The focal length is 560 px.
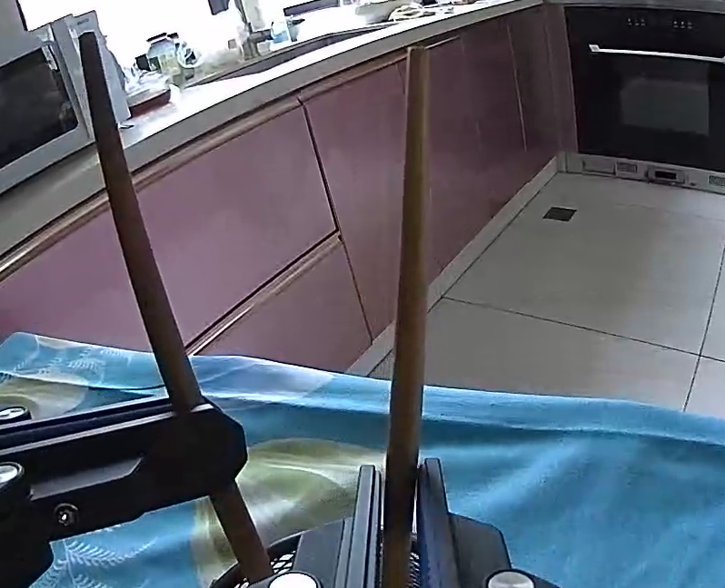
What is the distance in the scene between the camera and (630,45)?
1782 millimetres

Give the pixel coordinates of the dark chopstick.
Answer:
[134, 224]

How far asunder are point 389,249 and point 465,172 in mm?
434

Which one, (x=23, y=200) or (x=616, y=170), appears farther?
(x=616, y=170)

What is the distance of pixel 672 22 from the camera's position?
5.322 ft

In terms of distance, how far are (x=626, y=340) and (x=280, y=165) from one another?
0.962 m

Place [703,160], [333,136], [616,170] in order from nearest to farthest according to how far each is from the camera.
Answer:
[333,136]
[703,160]
[616,170]

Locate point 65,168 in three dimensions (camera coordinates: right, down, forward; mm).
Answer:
(-495, -219, 824)

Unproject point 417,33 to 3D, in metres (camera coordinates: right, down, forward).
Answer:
(0.133, -0.677, 1.326)

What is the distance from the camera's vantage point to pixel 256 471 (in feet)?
0.966

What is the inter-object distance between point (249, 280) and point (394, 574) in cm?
97.3

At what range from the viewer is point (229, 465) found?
0.351 ft

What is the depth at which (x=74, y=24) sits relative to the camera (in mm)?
797

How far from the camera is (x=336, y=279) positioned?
49.27 inches

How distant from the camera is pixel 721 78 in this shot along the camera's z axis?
1616mm

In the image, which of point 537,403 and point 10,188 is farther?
point 10,188

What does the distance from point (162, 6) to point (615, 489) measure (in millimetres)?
1749

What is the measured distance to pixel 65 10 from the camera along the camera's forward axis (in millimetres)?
1229
